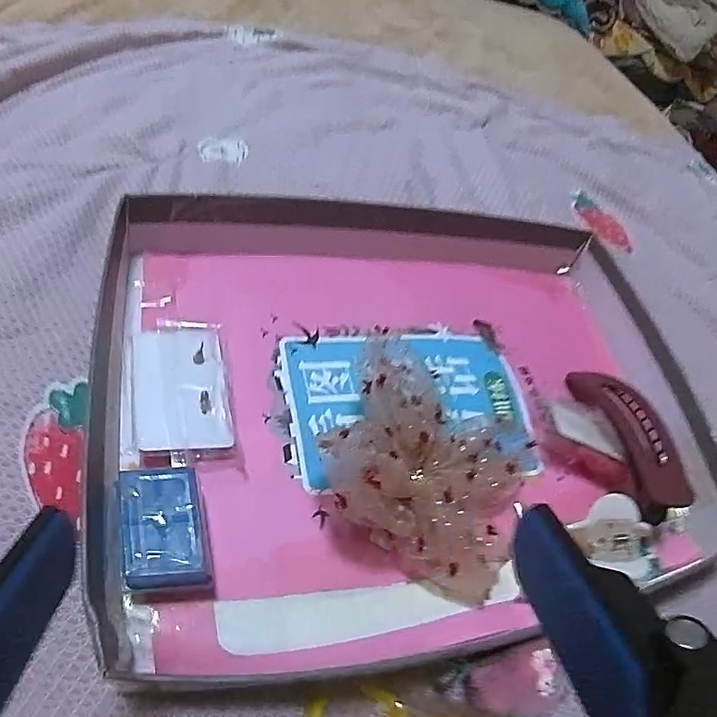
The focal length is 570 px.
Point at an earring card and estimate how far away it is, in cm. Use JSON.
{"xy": [187, 386], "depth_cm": 24.3}
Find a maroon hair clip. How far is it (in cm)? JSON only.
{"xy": [629, 424], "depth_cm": 25.1}
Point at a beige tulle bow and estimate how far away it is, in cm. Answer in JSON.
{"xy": [417, 474], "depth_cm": 22.0}
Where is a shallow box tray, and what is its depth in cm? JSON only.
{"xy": [346, 214], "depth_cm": 31.0}
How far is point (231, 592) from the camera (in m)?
0.202
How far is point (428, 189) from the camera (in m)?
0.383
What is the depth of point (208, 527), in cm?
21.6
